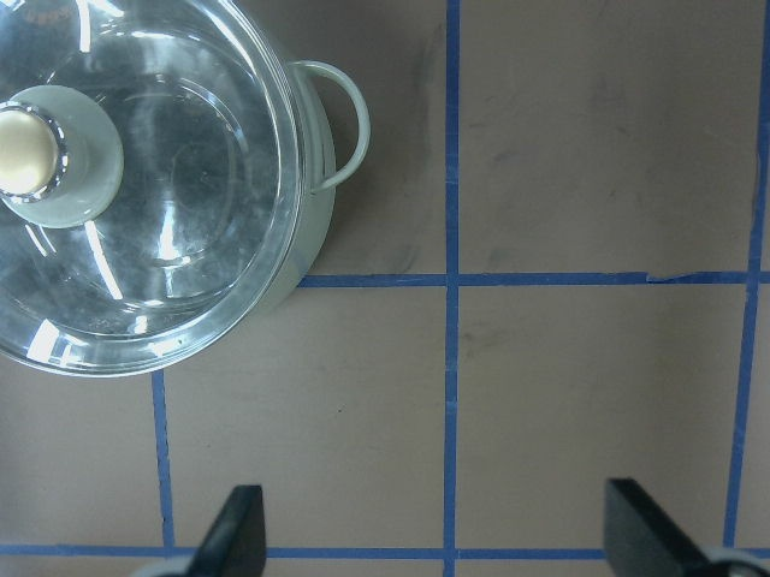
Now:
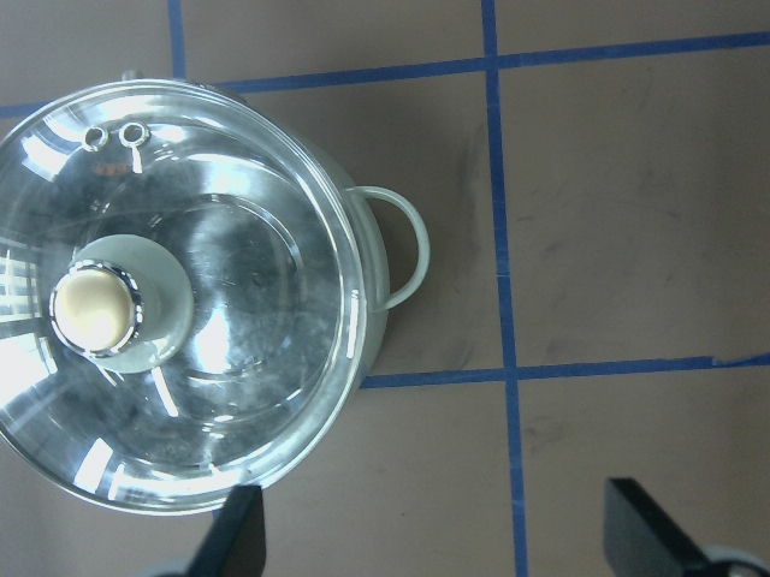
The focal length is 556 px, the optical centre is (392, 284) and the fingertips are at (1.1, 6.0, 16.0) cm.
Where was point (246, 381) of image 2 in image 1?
[188, 268]
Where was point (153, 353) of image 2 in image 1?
[81, 209]
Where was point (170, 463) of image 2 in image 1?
[101, 333]
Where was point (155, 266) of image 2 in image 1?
[86, 120]
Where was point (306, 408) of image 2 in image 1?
[238, 281]
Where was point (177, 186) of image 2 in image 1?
[123, 64]
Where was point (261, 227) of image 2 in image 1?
[206, 111]
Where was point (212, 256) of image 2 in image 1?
[155, 138]
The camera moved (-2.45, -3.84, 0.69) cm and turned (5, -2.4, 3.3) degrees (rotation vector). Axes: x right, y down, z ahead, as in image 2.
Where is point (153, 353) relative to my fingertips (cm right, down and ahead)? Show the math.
In image 1: (81, 209)
Lens distortion: small
Corrected for the turn = (81, 209) rotated by (-5, 2.4, -3.3) degrees = (110, 276)
Shift in y = 276 − 353 = -77 px
Pixels from centre = 276 − 284 = -8 px
Depth = (focal length × move down − pixels from centre × move ahead) ÷ shift = (556 × (-3.84) − (-8) × 0.69) ÷ (-77) = (-2135.04 − (-5.52)) ÷ (-77) = -2129.52 ÷ (-77) = 27.7 cm
Right of the camera = (x − centre x) × depth ÷ focal length = (153 − 392) × 27.7 ÷ 556 = -11.9 cm
Down from the camera = (y − centre y) × depth ÷ focal length = (353 − 284) × 27.7 ÷ 556 = 3.4 cm
From the fingertips = (right, down, depth) − fingertips = (-11.9, 3.4, 27.7) − (1.1, 6.0, 16.0) = (-13.0, -2.6, 11.7) cm
Between the fingers? no
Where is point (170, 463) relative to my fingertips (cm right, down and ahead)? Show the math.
In image 1: (101, 333)
Lens distortion: small
Corrected for the turn = (101, 333) rotated by (-5, 2.4, -3.3) degrees = (131, 397)
Shift in y = 397 − 463 = -66 px
Pixels from centre = 397 − 284 = 113 px
Depth = (focal length × move down − pixels from centre × move ahead) ÷ shift = (556 × (-3.84) − 113 × 0.69) ÷ (-66) = (-2135.04 − 77.97) ÷ (-66) = -2213.01 ÷ (-66) = 33.5 cm
Right of the camera = (x − centre x) × depth ÷ focal length = (170 − 392) × 33.5 ÷ 556 = -13.4 cm
Down from the camera = (y − centre y) × depth ÷ focal length = (463 − 284) × 33.5 ÷ 556 = 10.8 cm
From the fingertips = (right, down, depth) − fingertips = (-13.4, 10.8, 33.5) − (1.1, 6.0, 16.0) = (-14.5, 4.8, 17.5) cm
Between the fingers? no
